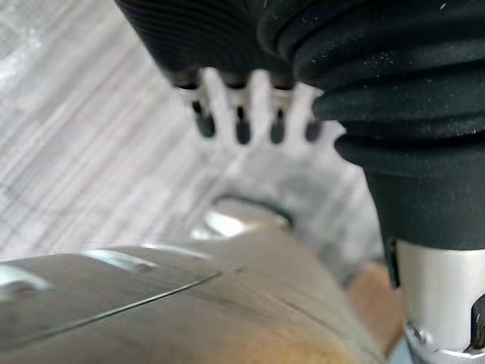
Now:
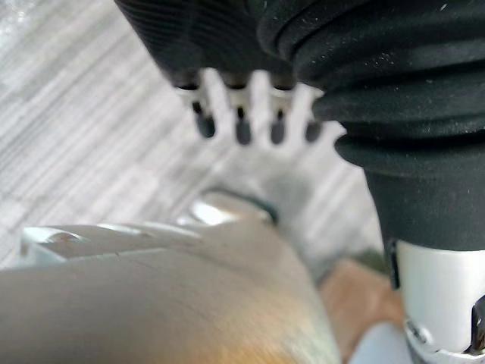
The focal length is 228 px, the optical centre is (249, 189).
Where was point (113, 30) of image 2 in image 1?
[118, 48]
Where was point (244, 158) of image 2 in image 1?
[253, 161]
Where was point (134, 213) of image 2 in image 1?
[147, 226]
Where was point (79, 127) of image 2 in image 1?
[92, 144]
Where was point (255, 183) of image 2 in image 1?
[267, 187]
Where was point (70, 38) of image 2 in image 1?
[79, 59]
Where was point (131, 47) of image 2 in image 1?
[137, 62]
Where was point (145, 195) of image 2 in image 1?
[158, 206]
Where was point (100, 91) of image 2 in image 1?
[110, 108]
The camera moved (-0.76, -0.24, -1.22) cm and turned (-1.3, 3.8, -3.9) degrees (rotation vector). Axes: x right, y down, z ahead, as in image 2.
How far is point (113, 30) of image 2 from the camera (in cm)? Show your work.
Match in image 1: (118, 48)
Lens distortion: small
With the camera's turn undone = (118, 48) rotated by (1.3, -3.8, 3.9) degrees = (106, 25)
Shift in x = 106 − 113 = -7 px, too small to triangulate
Depth ≈ 52.3 cm
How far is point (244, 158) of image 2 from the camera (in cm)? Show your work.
Match in image 1: (253, 161)
Lens distortion: small
With the camera's turn undone = (253, 161) rotated by (1.3, -3.8, 3.9) degrees = (240, 156)
Shift in x = 240 − 244 = -4 px, too small to triangulate
Depth ≈ 55.5 cm
